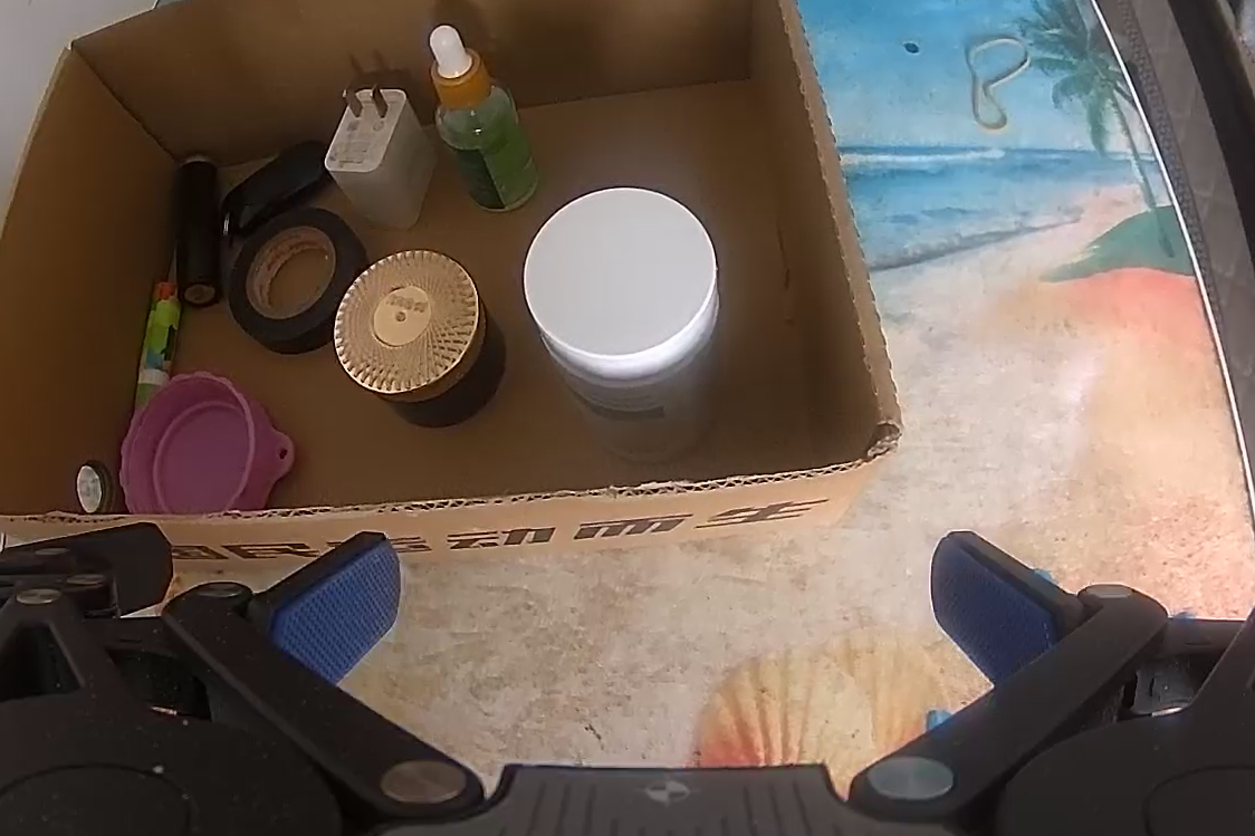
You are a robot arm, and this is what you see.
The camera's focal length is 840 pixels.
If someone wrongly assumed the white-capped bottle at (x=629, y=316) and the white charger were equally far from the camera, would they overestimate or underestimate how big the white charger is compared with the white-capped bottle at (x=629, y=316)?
Underestimate
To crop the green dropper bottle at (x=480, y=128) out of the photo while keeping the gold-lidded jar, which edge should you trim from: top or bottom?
Top
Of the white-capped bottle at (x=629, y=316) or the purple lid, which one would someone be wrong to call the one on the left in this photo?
The white-capped bottle
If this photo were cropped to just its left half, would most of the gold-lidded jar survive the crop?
Yes
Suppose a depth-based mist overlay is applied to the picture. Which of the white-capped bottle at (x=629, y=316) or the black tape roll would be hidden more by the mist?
The black tape roll
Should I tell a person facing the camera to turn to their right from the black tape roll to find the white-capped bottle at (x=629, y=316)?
No
